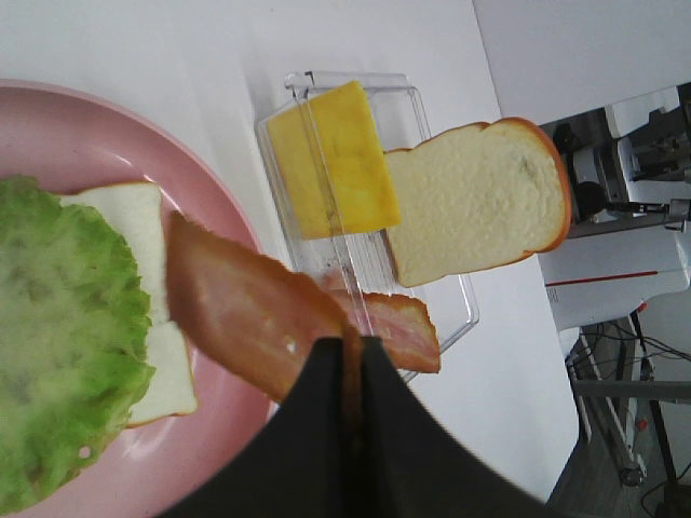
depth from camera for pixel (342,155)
11.5 inches
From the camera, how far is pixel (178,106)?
11.7 inches
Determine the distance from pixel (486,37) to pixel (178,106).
18.5 inches
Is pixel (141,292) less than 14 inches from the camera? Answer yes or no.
Yes
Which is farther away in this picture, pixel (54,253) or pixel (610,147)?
Pixel (610,147)
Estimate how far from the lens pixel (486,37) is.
25.4 inches
